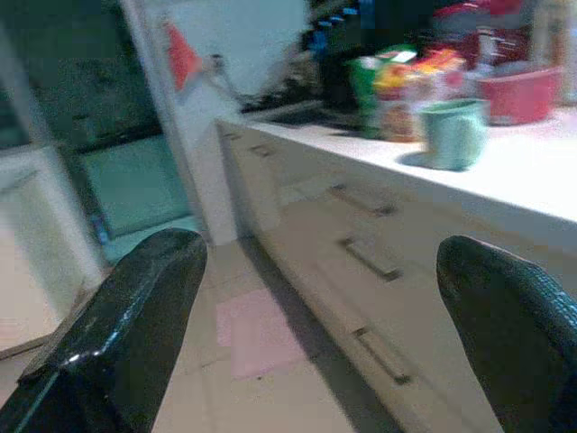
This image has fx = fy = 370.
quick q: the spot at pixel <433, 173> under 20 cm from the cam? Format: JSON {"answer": false}
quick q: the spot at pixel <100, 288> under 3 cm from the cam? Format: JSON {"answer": false}
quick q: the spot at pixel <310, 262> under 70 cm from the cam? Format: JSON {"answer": false}
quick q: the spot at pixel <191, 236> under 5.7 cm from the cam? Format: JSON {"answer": false}
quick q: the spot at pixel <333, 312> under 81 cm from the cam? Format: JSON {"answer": false}
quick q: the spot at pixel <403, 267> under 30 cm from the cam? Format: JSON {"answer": false}
